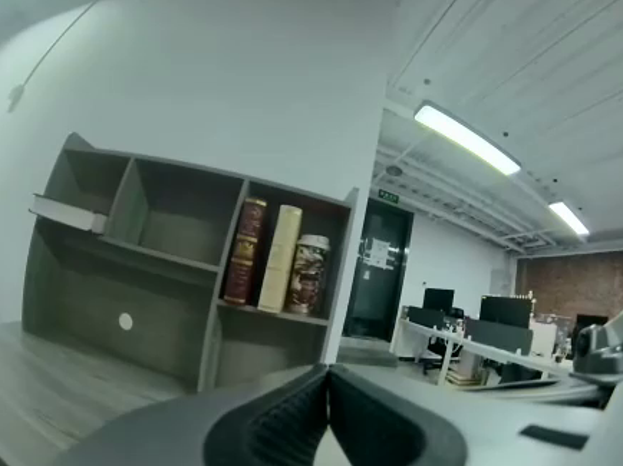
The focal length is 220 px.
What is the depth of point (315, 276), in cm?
51.7
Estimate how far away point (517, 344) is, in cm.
160.6
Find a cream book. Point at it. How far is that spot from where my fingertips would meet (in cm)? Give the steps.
Where the fingertips would meet: at (346, 358), depth ~ 11.0 cm
Cream book: at (276, 281), depth ~ 42.4 cm
Forward = object depth - fingertip depth = 42.4 - 11.0 = 31.4 cm
Right of the fingertips ~ -11.8 cm
Down from the fingertips ~ -0.9 cm
Straight-line distance = sqrt(forward**2 + right**2 + down**2) = sqrt(31.4**2 + (-11.8)**2 + (-0.9)**2) = 33.6 cm
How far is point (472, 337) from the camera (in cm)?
211.6
